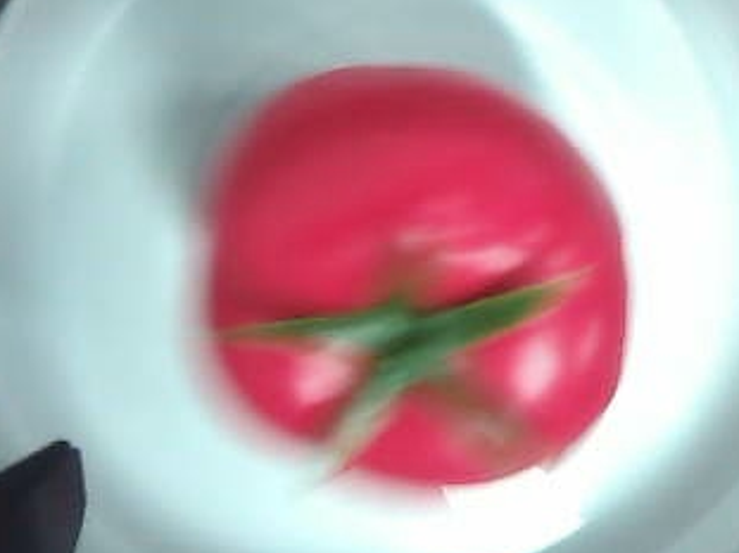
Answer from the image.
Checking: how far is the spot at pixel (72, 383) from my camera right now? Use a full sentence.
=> The image puts the spot at pixel (72, 383) at a depth of 24.6 centimetres.
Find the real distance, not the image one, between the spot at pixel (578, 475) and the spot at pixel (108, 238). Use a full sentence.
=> The distance of the spot at pixel (578, 475) from the spot at pixel (108, 238) is about 12.0 centimetres.
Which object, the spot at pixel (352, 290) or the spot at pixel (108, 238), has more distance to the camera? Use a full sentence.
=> Between the spot at pixel (352, 290) and the spot at pixel (108, 238), the object deeper in the scene is the spot at pixel (108, 238).
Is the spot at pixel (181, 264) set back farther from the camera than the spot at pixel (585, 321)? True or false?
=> true
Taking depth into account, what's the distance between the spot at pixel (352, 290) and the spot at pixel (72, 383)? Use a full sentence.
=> The Euclidean distance from the spot at pixel (352, 290) to the spot at pixel (72, 383) measures 9.3 centimetres.
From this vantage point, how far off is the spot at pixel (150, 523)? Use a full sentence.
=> The estimated depth of the spot at pixel (150, 523) from the camera is 25.1 centimetres.
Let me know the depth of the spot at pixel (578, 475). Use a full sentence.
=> The range from the camera to the spot at pixel (578, 475) is 25.4 centimetres.
